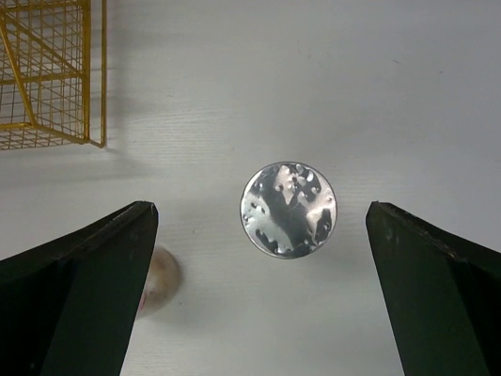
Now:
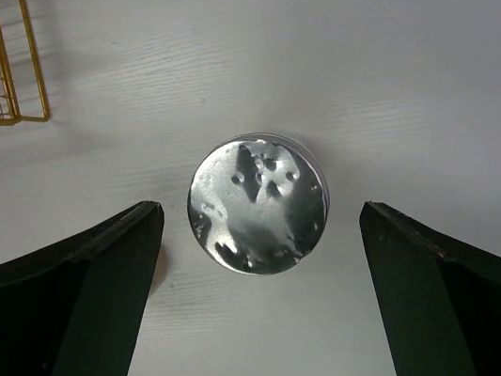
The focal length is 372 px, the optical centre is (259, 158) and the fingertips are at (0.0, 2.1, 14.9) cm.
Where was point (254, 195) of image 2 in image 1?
[288, 200]
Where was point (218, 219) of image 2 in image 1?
[261, 214]
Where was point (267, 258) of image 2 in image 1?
[292, 246]
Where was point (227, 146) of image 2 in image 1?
[271, 165]
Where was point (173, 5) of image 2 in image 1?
[220, 75]
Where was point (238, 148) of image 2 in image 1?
[279, 167]
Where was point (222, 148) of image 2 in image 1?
[268, 166]
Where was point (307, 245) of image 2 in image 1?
[320, 239]
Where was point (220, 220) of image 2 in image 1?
[263, 215]
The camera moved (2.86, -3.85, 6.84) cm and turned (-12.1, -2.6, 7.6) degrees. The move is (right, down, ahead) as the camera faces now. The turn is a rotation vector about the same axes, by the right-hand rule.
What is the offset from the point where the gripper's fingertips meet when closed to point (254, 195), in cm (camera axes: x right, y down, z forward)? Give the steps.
Same point in image 1: (288, 200)
Lens distortion: small
With the camera's turn undone = (288, 200) rotated by (12.1, 2.6, -7.6) degrees = (305, 116)
Parallax in y = 116 - 195 = -79 px
Pixels from centre = 116 - 158 = -42 px
Depth = (focal length × move down - pixels from centre × move ahead) / parallax = (372 × (-3.85) - (-42) × 6.84) / (-79) = (-1432.2 - (-287.28)) / (-79) = -1144.92 / (-79) = 14.5 cm
Right of the camera = (x - centre x) × depth / focal length = (254 - 259) × 14.5 / 372 = -0.2 cm
Down from the camera = (y - centre y) × depth / focal length = (195 - 158) × 14.5 / 372 = 1.4 cm
From the fingertips = (right, down, depth) - fingertips = (-0.2, 1.4, 14.5) - (0.0, 2.1, 14.9) = (-0.2, -0.7, -0.4) cm
Between the fingers? yes
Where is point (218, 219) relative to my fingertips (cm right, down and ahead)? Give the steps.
Same point in image 1: (261, 214)
Lens distortion: small
With the camera's turn undone = (261, 214) rotated by (12.1, 2.6, -7.6) degrees = (280, 133)
Parallax in y = 133 - 219 = -86 px
Pixels from centre = 133 - 158 = -25 px
Depth = (focal length × move down - pixels from centre × move ahead) / parallax = (372 × (-3.85) - (-25) × 6.84) / (-86) = (-1432.2 - (-171)) / (-86) = -1261.2 / (-86) = 14.7 cm
Right of the camera = (x - centre x) × depth / focal length = (218 - 259) × 14.7 / 372 = -1.6 cm
Down from the camera = (y - centre y) × depth / focal length = (219 - 158) × 14.7 / 372 = 2.4 cm
From the fingertips = (right, down, depth) - fingertips = (-1.6, 2.4, 14.7) - (0.0, 2.1, 14.9) = (-1.6, 0.3, -0.2) cm
Between the fingers? yes
